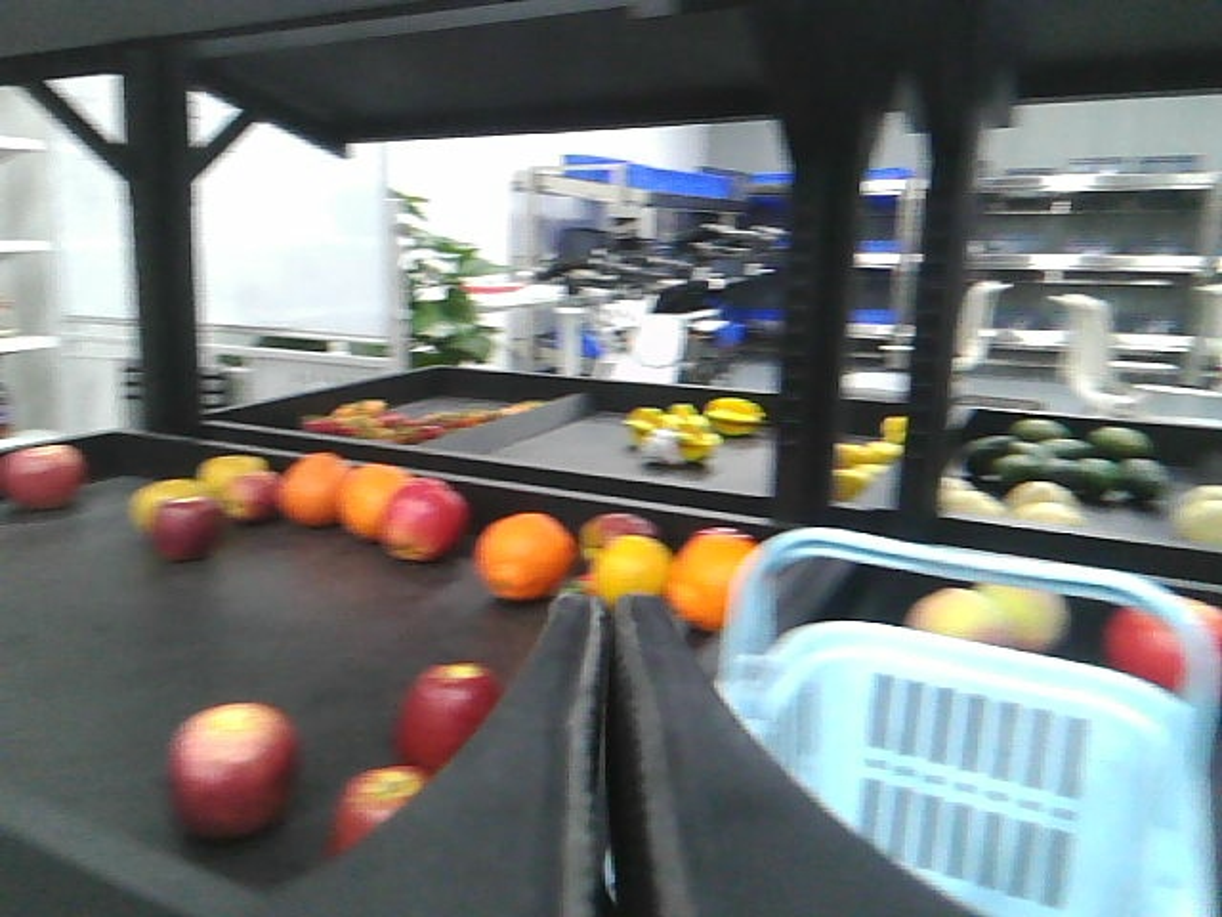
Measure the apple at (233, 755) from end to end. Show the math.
Real size ≈ 7.8 cm
Edge pixels: (233, 703), (233, 837)
Size in pixels = 837 - 703 = 134 px
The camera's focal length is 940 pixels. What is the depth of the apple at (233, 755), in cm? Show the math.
Depth = focal length * real size / size in pixels = 940 * 7.8 / 134 = 54.7 cm
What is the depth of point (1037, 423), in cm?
154.6
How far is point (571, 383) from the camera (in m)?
1.99
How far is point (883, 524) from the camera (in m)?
1.04
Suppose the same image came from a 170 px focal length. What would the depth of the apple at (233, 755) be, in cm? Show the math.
Depth = focal length * real size / size in pixels = 170 * 7.8 / 134 = 9.9 cm
